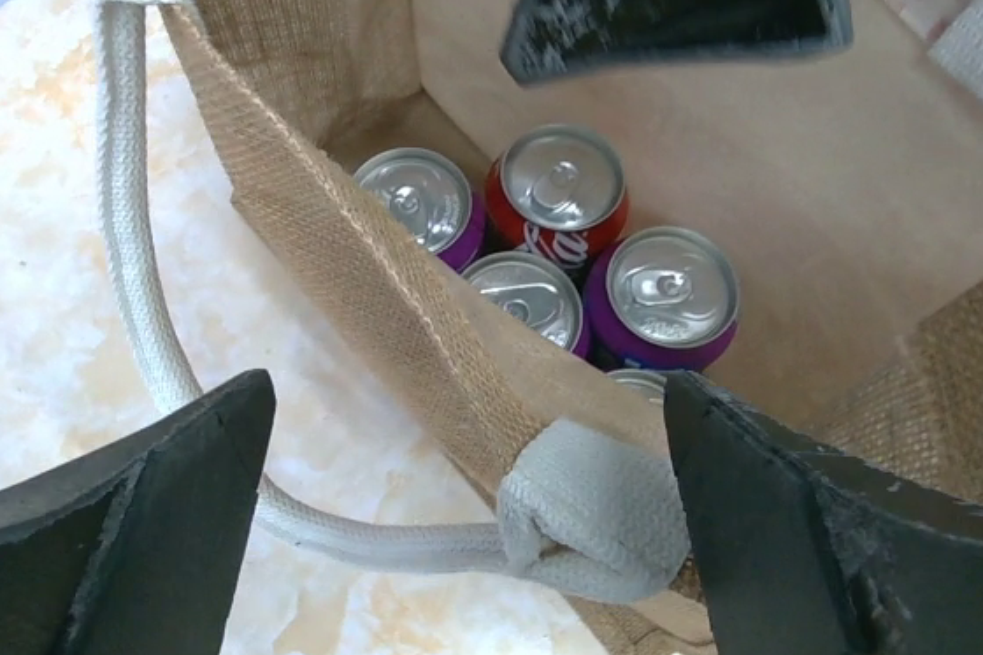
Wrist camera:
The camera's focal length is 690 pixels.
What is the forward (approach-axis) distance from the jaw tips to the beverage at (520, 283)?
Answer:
10.2cm
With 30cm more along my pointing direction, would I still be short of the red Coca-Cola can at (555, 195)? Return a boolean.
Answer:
false
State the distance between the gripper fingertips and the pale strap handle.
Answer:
3.7cm
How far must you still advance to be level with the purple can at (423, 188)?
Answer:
14.4cm
